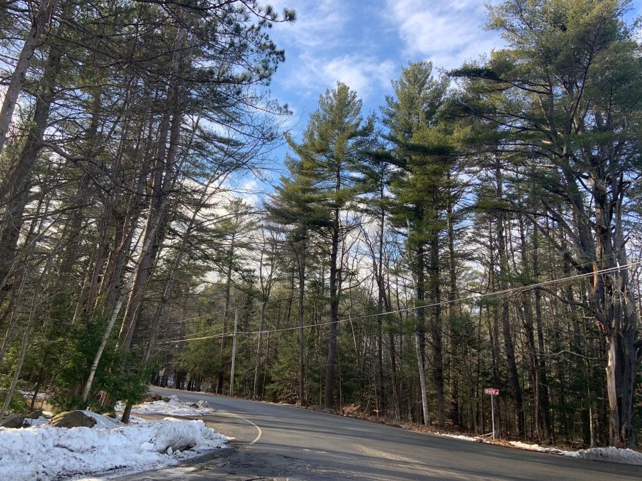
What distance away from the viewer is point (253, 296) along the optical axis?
18.2 meters

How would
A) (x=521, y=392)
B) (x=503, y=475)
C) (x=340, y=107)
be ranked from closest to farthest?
(x=503, y=475) → (x=521, y=392) → (x=340, y=107)

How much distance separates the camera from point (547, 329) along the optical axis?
2248 cm

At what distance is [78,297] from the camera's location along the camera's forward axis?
506 inches

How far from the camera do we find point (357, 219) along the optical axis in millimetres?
27906

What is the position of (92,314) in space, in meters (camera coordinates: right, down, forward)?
(-5.66, 1.85, 10.89)

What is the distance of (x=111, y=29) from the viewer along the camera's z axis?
693cm

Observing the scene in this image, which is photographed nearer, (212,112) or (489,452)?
(212,112)

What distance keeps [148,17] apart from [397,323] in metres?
18.3

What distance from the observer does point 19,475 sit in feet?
17.9

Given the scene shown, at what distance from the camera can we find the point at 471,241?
2200 cm

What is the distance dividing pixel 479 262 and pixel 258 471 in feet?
59.5

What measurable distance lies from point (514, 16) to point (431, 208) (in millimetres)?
9529

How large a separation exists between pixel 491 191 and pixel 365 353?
16990 mm

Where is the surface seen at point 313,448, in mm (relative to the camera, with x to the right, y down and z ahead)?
(-163, 4407, 9305)

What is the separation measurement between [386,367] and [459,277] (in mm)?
10997

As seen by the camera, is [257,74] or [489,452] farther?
[489,452]

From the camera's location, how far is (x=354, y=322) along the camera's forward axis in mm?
31359

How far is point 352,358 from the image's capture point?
32.8 m

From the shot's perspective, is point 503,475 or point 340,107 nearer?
point 503,475

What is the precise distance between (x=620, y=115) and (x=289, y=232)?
17221mm

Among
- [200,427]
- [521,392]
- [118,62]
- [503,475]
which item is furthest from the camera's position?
[521,392]

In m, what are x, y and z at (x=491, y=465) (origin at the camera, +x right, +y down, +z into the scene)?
(3.46, 4.58, 8.95)
